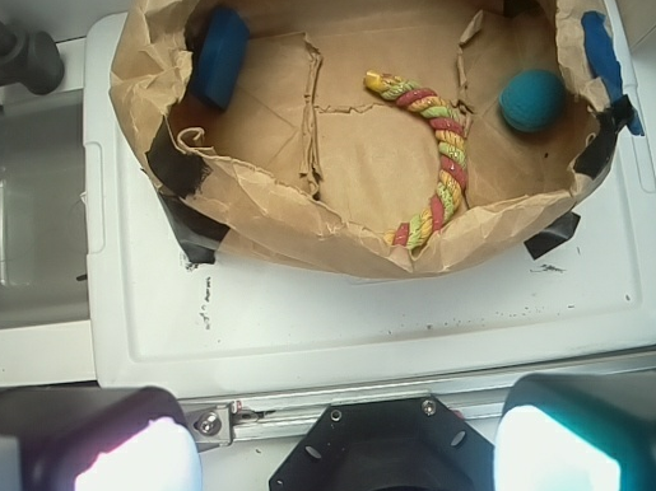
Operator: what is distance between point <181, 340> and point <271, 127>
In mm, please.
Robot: approx 158 millimetres
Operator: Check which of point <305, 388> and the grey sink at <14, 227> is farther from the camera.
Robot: My answer is the grey sink at <14, 227>.
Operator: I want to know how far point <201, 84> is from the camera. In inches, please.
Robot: Close to 10.8 inches.
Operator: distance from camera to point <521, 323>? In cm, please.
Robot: 27.1 centimetres, roughly.
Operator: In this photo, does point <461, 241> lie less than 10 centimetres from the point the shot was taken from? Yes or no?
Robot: No.
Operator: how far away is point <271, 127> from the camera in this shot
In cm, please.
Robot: Maybe 29.5 centimetres.
